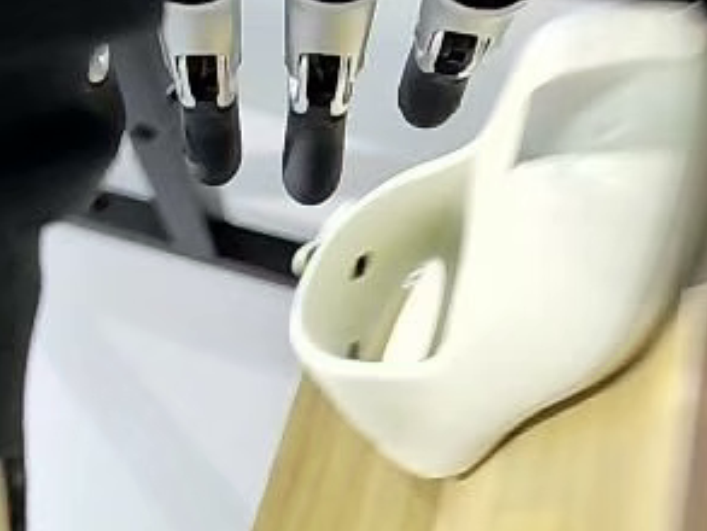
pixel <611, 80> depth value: 14.6 cm.
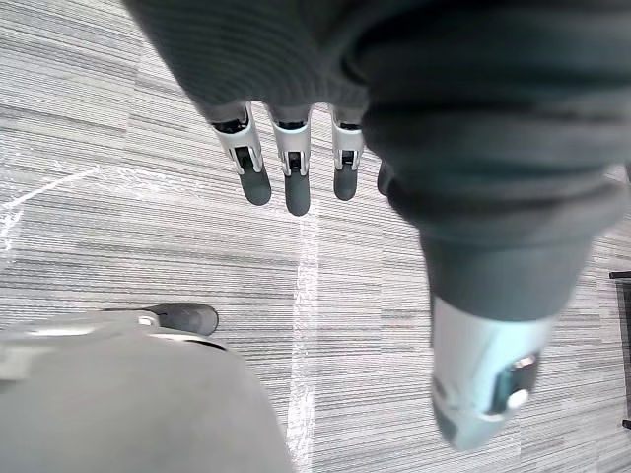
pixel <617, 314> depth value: 97.9 cm.
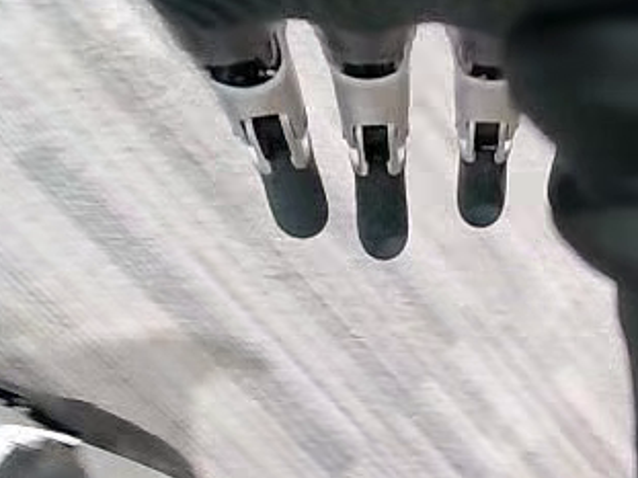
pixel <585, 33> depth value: 4.2 cm.
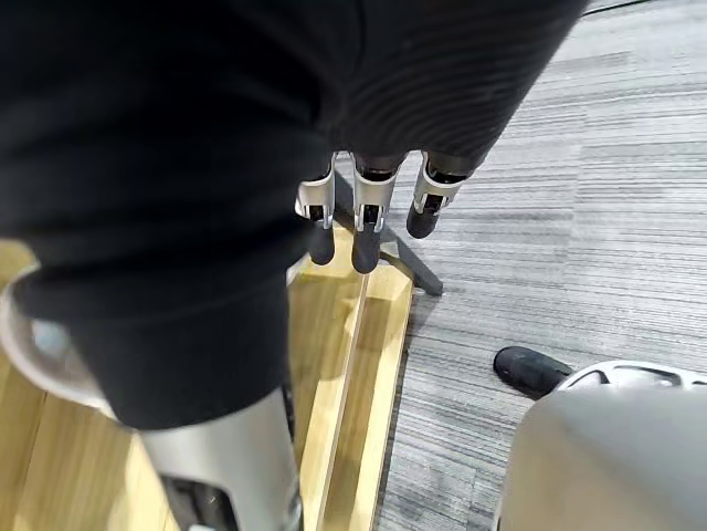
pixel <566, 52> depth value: 53.7 cm.
